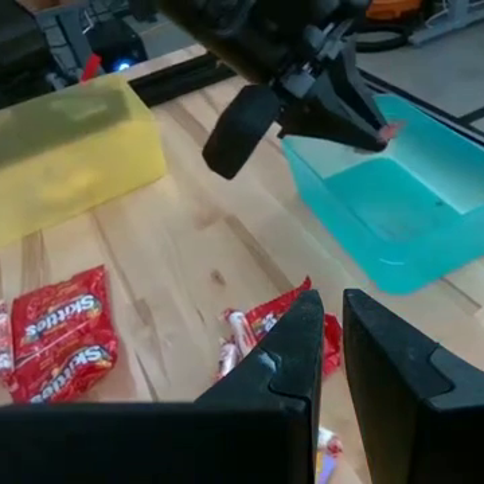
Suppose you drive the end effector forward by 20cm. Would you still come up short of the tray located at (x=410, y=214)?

yes

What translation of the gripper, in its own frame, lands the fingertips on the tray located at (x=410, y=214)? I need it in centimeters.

9.0 to the right; 6.2 down; 28.8 forward

